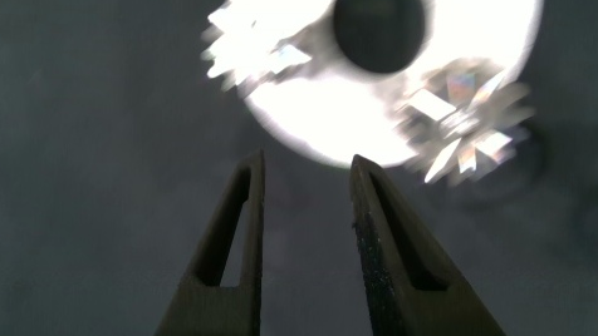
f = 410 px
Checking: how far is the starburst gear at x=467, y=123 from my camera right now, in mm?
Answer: 214 mm, roughly.
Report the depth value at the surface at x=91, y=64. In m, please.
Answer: I'd say 0.210 m.
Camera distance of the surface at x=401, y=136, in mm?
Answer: Depth: 216 mm.
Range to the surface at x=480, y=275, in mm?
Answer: 242 mm or so.
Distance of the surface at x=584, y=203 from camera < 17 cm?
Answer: no
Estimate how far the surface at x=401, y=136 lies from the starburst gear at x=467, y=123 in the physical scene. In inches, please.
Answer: That's roughly 1.3 in.
